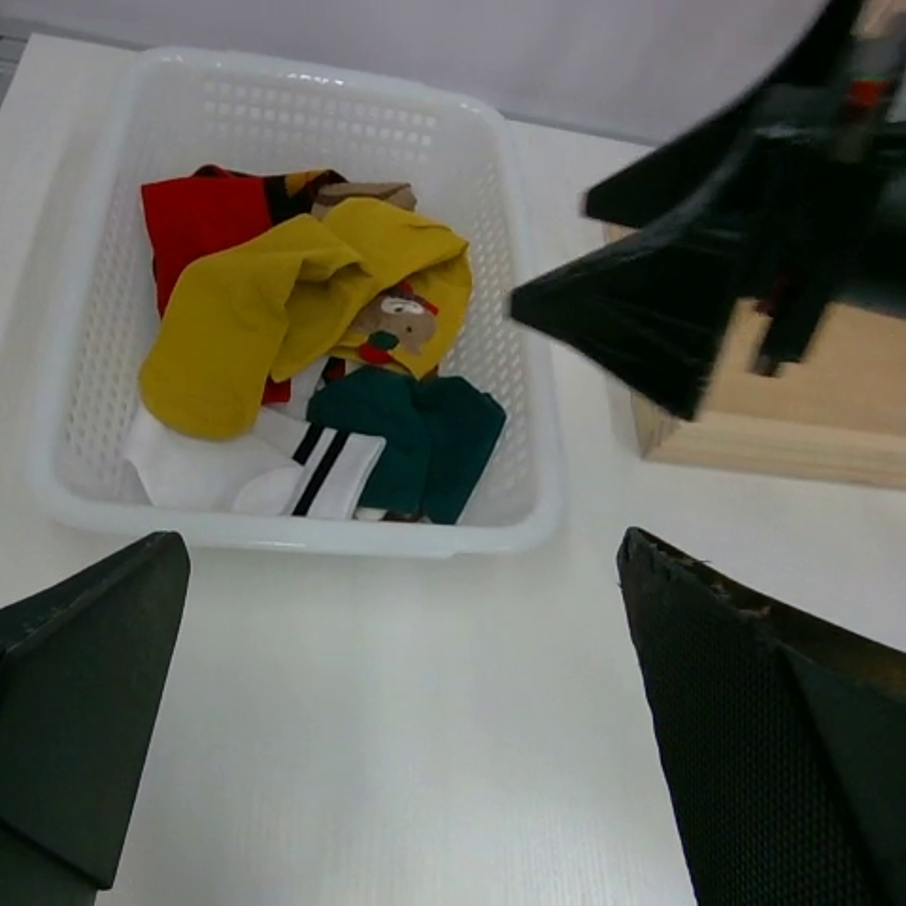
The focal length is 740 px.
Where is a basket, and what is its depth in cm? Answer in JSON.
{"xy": [189, 108], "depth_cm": 50.4}
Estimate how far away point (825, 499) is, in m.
0.55
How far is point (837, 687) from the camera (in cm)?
7.3
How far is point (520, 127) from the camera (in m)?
0.69
